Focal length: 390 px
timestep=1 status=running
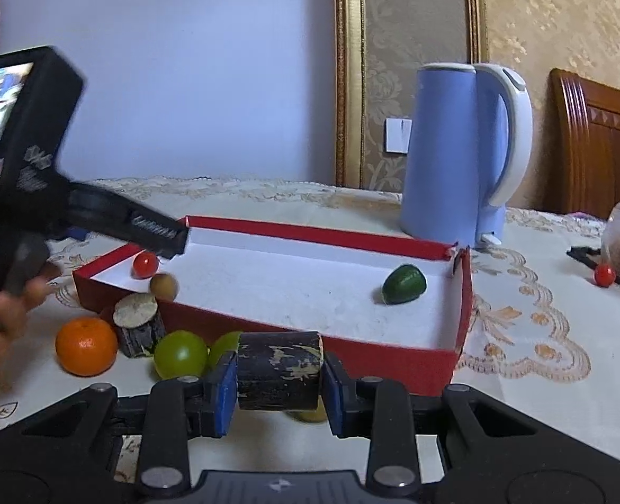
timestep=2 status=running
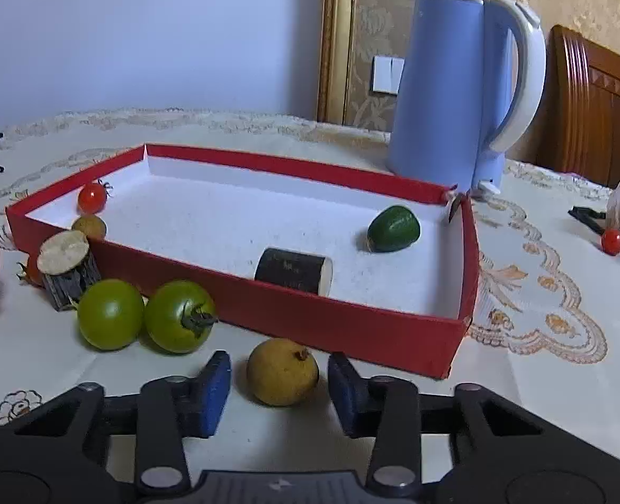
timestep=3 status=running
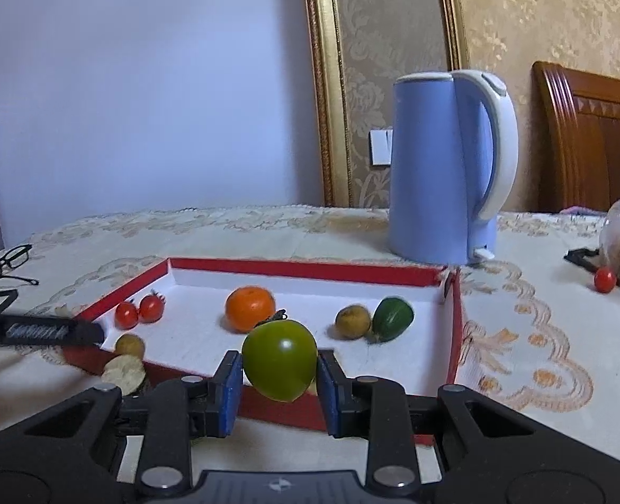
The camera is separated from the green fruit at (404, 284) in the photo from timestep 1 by 32.5cm.
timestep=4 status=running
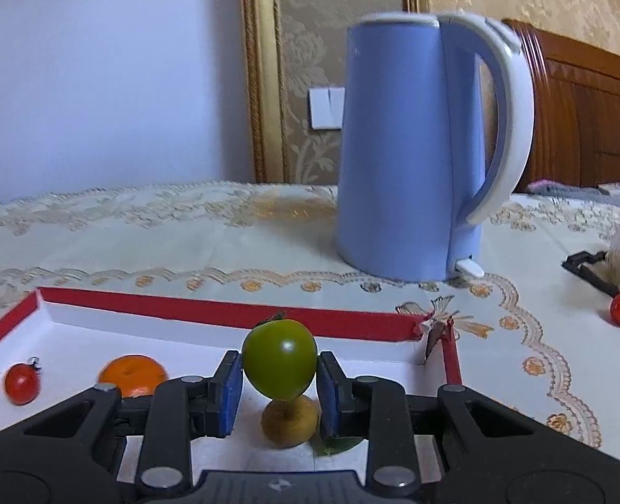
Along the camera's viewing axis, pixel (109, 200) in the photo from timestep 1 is 18.7cm out.
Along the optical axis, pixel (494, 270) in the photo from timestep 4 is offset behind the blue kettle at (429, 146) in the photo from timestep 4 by 5.7cm.
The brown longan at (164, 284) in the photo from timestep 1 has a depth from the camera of 30.9cm.
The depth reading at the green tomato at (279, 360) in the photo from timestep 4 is 13.3cm.
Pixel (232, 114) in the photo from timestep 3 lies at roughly 106.1cm from the camera.
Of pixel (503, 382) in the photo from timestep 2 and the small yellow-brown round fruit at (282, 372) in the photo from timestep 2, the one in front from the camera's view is the small yellow-brown round fruit at (282, 372) in the photo from timestep 2.
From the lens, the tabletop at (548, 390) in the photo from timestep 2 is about 17.0cm away.
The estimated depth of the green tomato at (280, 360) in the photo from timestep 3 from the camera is 13.3cm.
